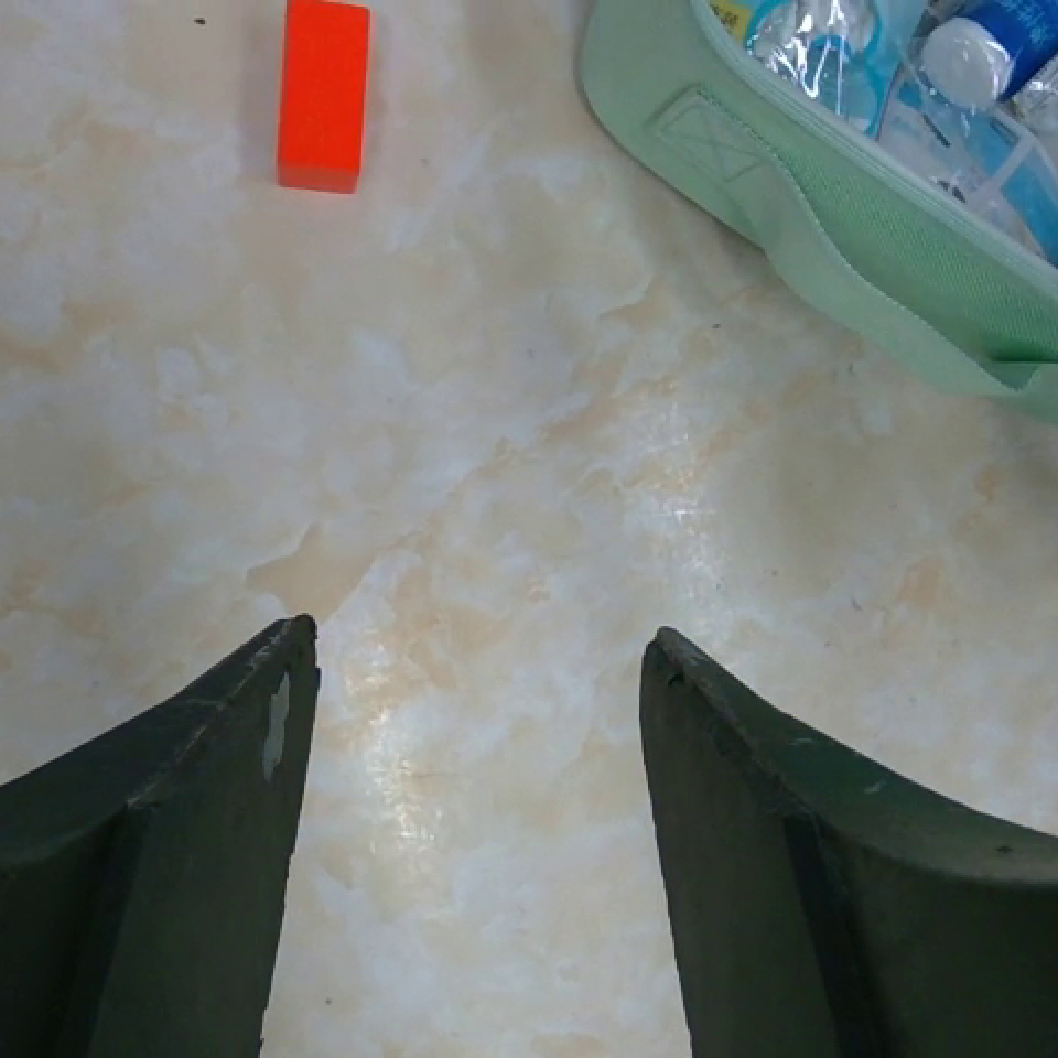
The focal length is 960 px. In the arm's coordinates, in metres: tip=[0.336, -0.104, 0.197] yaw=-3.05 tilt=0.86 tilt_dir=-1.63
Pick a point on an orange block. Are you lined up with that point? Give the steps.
Orange block: pixel (325, 93)
Where the gripper would land if lowered straight down: (379, 576)
Error right in the image ≈ -0.020 m
Error up in the image ≈ 0.148 m
Image right, in the arm's axes = (cos(yaw), sin(yaw)) = (cos(-3.05), sin(-3.05)) = (-0.996, -0.091)
Image up, in the arm's axes = (-sin(yaw), cos(yaw)) = (0.091, -0.996)
Move = error right × image right + error up × image up = -0.020 × (-0.996, -0.091) + 0.148 × (0.091, -0.996) = (0.033, -0.146) m
New position = tip + move = (0.336, -0.104) + (0.033, -0.146) = (0.369, -0.250) m
Distance to move = √(0.033² + (-0.146)²) = 0.150 m
Lined up (within 0.02 m)? 0.150 ≥ 0.02, so no
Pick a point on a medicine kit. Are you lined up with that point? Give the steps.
Medicine kit: pixel (887, 245)
Where the gripper would land if lowered straight down: (379, 576)
Error right in the image ≈ 0.148 m
Error up in the image ≈ 0.103 m
Image right, in the arm's axes = (cos(yaw), sin(yaw)) = (cos(-3.05), sin(-3.05)) = (-0.996, -0.091)
Image up, in the arm's axes = (-sin(yaw), cos(yaw)) = (0.091, -0.996)
Move = error right × image right + error up × image up = 0.148 × (-0.996, -0.091) + 0.103 × (0.091, -0.996) = (-0.138, -0.116) m
New position = tip + move = (0.336, -0.104) + (-0.138, -0.116) = (0.198, -0.220) m
Distance to move = √((-0.138)² + (-0.116)²) = 0.180 m
Lined up (within 0.02 m)? 0.180 ≥ 0.02, so no
